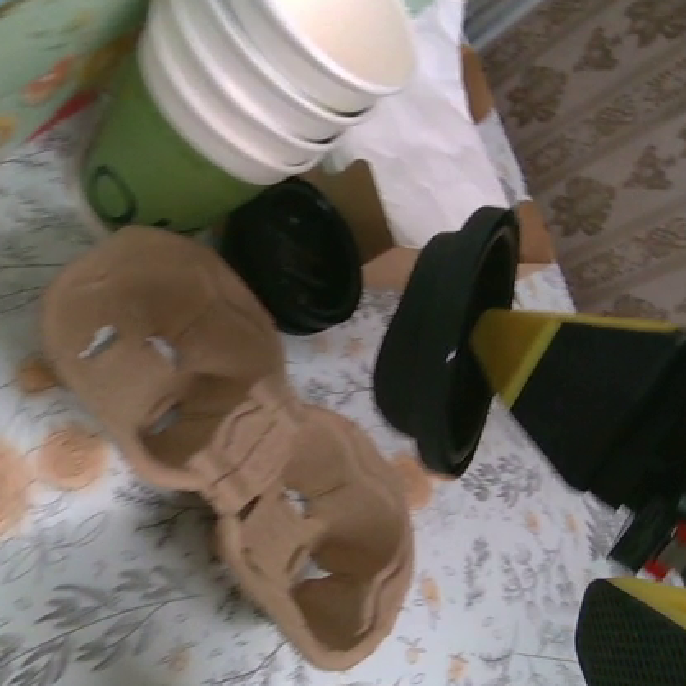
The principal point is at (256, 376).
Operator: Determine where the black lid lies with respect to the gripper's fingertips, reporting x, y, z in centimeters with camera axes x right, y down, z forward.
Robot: (5.1, -3.9, 8.8)
